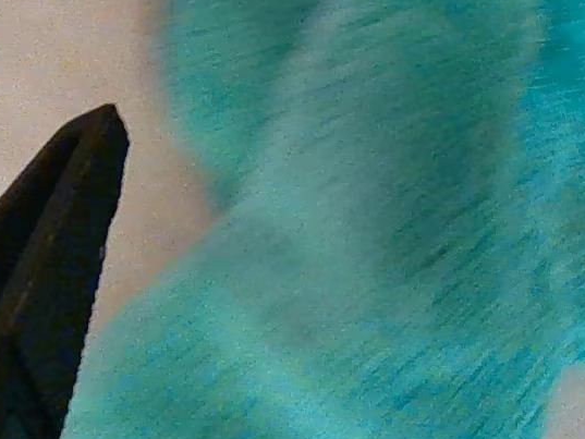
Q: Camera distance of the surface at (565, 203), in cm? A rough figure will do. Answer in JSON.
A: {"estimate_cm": 17}
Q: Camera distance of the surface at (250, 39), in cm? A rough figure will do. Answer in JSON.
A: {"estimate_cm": 18}
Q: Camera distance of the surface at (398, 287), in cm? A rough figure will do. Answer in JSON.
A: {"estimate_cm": 14}
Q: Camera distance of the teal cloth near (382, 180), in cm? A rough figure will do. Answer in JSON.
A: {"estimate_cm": 14}
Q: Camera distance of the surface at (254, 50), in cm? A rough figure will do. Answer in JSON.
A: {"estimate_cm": 18}
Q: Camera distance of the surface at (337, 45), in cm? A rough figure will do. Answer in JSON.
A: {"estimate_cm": 14}
